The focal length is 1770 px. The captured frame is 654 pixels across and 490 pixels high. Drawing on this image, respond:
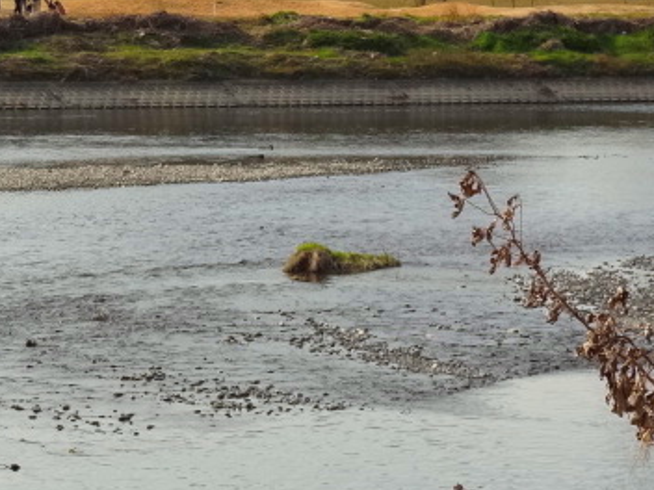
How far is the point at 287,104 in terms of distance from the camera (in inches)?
2869

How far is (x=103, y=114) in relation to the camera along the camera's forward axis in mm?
68438

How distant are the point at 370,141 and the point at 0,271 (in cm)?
2753

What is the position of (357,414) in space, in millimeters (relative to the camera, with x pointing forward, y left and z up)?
(20719, -359, -1996)

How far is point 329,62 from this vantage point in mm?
76199

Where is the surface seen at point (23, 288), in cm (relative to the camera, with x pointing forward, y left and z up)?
(2928, 500, -72)

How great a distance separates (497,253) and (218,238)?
30971 millimetres

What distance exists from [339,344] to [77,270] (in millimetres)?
8343

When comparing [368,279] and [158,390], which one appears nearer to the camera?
[158,390]

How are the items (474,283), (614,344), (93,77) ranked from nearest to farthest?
1. (614,344)
2. (474,283)
3. (93,77)

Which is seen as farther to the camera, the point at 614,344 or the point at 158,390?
the point at 158,390

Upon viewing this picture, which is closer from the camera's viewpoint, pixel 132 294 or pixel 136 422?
pixel 136 422

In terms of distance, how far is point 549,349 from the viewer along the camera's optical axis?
24468 mm

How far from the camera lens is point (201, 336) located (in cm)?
2532

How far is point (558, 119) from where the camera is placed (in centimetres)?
6736

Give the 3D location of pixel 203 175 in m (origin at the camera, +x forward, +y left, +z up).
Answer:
(46.30, 3.22, 1.81)

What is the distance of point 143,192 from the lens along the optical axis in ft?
141

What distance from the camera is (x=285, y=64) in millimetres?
75375

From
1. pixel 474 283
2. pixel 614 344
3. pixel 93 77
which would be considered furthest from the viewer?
pixel 93 77

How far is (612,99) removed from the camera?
76.1 m

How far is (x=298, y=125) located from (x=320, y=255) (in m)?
33.9

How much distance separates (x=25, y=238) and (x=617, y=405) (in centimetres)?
3168

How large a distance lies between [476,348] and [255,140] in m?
34.3
